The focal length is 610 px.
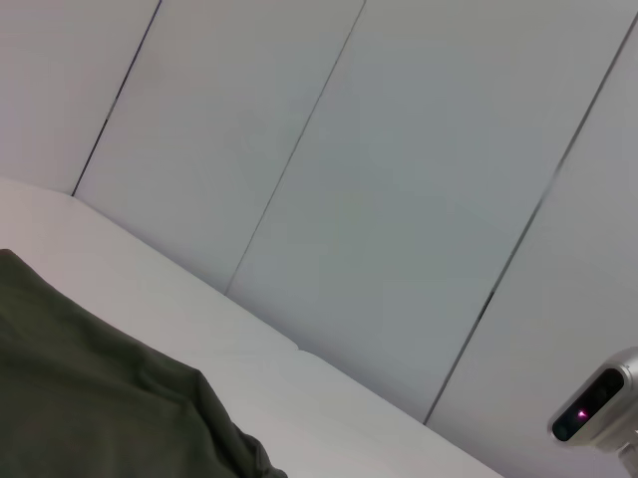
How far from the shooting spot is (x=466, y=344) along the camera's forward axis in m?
0.858

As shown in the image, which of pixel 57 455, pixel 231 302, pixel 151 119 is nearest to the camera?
pixel 57 455

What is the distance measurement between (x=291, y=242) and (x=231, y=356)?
30.9 centimetres

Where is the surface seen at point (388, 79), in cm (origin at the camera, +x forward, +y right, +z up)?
(95.7, 11.8, 25.9)

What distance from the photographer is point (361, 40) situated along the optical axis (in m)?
0.985

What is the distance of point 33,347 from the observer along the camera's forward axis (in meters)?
0.487

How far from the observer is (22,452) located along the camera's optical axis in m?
0.364

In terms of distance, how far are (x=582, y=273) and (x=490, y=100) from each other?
27.8cm

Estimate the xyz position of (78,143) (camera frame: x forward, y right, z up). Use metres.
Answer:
(1.138, -0.436, 0.186)

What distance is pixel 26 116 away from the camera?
3.391 feet

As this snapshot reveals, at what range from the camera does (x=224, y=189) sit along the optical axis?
1.057m

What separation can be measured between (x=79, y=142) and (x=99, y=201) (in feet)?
0.373

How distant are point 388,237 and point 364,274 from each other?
68 mm

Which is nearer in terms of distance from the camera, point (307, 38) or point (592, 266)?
point (592, 266)

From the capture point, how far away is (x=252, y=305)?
1.006 meters

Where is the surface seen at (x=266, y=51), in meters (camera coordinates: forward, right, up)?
(1.053, -0.080, 0.333)

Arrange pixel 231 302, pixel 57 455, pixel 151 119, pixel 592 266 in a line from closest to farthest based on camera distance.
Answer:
pixel 57 455 → pixel 592 266 → pixel 231 302 → pixel 151 119

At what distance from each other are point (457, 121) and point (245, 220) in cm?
38.0

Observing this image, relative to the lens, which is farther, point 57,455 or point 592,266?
point 592,266

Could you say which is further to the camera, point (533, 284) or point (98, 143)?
point (98, 143)

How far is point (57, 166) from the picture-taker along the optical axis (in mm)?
1122

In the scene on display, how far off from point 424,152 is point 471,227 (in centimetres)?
13.6

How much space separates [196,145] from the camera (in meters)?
1.089
